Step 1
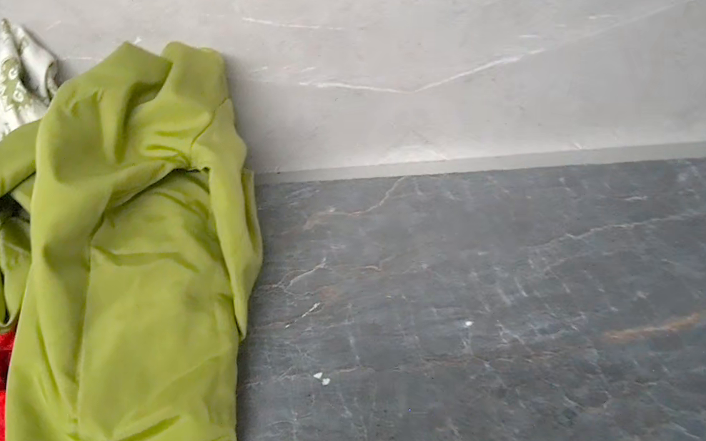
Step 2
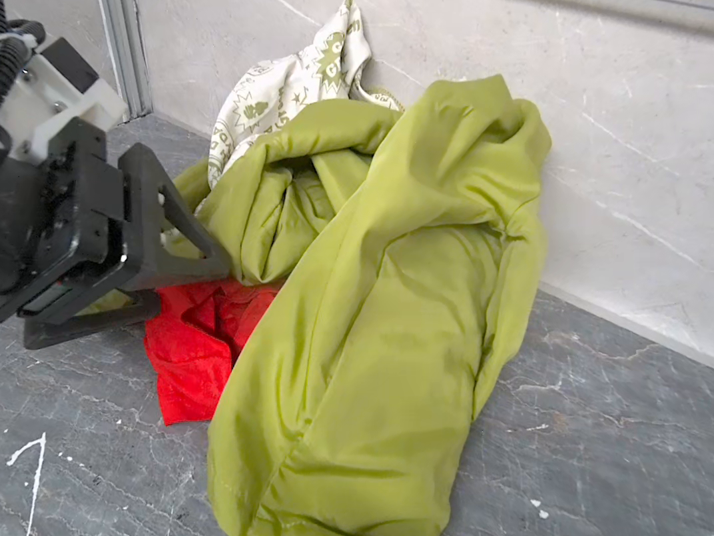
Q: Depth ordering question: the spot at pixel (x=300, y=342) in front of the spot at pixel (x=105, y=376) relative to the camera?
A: yep
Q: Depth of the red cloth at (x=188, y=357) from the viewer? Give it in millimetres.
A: around 279mm
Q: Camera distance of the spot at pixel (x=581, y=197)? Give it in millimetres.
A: around 437mm
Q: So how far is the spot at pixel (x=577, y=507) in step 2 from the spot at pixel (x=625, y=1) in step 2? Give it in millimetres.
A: around 344mm
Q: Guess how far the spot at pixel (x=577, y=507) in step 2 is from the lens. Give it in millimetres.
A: around 288mm
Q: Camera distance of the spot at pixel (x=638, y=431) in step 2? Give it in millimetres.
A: around 340mm
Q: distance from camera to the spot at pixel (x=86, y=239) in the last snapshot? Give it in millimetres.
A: around 182mm
